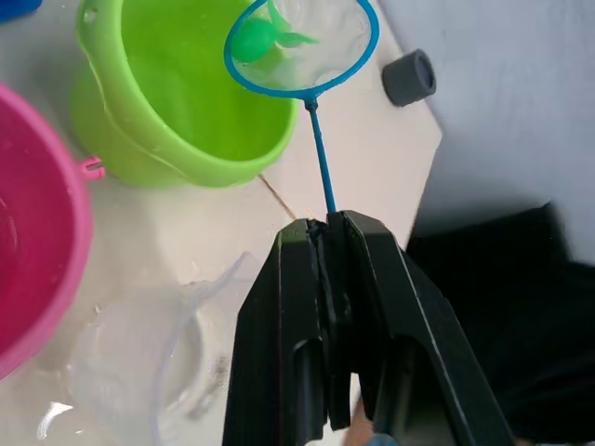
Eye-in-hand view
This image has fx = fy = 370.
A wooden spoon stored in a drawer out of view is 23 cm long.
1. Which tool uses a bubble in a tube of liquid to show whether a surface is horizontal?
A spirit level
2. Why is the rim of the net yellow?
The rim of the net isn't yellow; it is blue.
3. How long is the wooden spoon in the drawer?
23 cm
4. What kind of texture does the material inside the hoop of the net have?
A fine, see-through mesh
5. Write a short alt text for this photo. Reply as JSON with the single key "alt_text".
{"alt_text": "A black gripper holds a small net over a table with colorful plastic containers."}
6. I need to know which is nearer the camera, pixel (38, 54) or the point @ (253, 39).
the point @ (253, 39)
